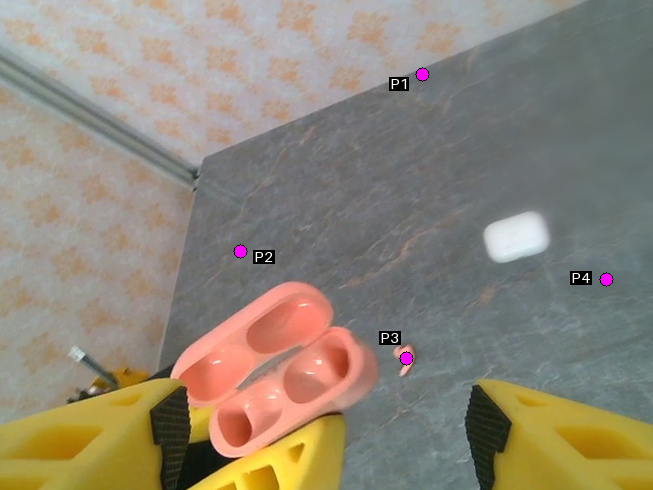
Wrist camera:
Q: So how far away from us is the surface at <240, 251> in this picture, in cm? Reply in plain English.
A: The z-distance from the camera to the surface at <240, 251> is 68.3 cm.
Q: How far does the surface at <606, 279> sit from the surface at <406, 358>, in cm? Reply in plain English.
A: The actual distance between the surface at <406, 358> and the surface at <606, 279> is close to 20.6 cm.
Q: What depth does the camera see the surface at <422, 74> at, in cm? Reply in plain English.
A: In this image, the depth of the surface at <422, 74> is roughly 59.1 cm.
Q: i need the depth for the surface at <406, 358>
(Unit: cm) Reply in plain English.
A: Relative to the camera, the surface at <406, 358> sits at a depth of 45.3 cm.
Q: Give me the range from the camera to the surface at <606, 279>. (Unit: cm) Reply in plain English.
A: Judging by eye, the surface at <606, 279> is 37.4 cm from the camera.
